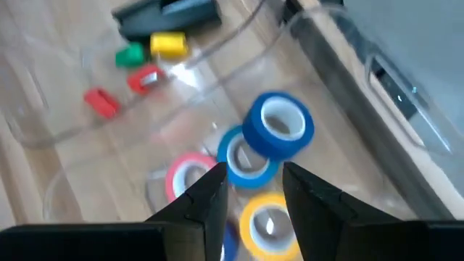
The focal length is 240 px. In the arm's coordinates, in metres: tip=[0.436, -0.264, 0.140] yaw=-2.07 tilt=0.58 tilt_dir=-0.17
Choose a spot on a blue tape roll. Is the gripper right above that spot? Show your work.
Blue tape roll: pixel (278, 146)
Where the gripper would land: (272, 172)
Offset right in the image ~ 0.006 m
Offset up in the image ~ 0.022 m
Image right, in the arm's axes = (cos(yaw), sin(yaw)) = (cos(-2.07), sin(-2.07)) = (-0.479, -0.878)
Image up, in the arm's axes = (-sin(yaw), cos(yaw)) = (0.878, -0.479)
Move = offset right * image right + offset up * image up = 0.006 * (-0.479, -0.878) + 0.022 * (0.878, -0.479) = (0.016, -0.016) m
Goal = tip + move = (0.436, -0.264) + (0.016, -0.016) = (0.452, -0.280) m
Distance to move = sqrt(0.016**2 + (-0.016)**2) = 0.023 m
Lined up (within 0.02 m)? 0.023 >= 0.02, so no
